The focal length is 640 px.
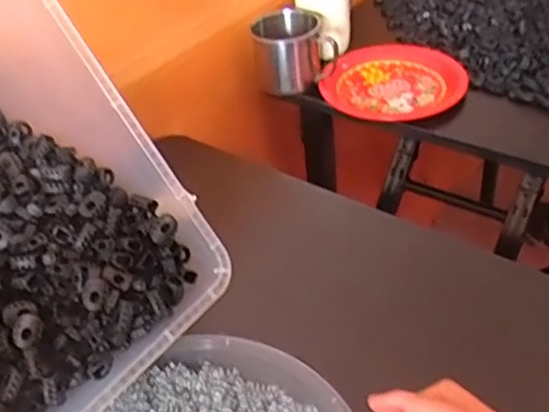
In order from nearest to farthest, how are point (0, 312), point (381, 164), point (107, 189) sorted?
point (0, 312)
point (107, 189)
point (381, 164)

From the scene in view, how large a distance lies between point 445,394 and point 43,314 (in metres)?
0.264

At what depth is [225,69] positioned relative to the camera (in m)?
0.848

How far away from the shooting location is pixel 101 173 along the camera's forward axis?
48.1 cm

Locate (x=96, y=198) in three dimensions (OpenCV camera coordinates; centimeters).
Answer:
(-12.9, -0.6, 46.2)

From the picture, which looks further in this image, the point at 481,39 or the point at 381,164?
the point at 381,164

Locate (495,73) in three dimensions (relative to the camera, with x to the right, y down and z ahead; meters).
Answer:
(0.264, -0.158, 0.767)

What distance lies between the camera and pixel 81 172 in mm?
475

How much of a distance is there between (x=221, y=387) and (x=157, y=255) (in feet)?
0.342

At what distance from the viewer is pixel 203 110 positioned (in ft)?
2.801

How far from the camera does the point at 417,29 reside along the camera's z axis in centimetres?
86.1

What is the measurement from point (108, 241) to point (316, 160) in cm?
44.2

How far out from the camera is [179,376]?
457 mm

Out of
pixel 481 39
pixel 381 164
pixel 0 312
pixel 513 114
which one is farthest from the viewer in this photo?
pixel 381 164

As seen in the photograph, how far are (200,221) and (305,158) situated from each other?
16.51 inches

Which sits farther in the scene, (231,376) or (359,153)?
(359,153)

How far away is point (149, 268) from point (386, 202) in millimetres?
518

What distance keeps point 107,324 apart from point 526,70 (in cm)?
57.2

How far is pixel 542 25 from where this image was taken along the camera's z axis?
0.824m

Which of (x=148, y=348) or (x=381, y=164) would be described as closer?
(x=148, y=348)

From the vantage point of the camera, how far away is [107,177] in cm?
48.2

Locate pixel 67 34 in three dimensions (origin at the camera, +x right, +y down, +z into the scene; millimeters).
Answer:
(-138, -114, 426)

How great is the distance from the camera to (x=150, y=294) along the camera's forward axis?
1.454 ft
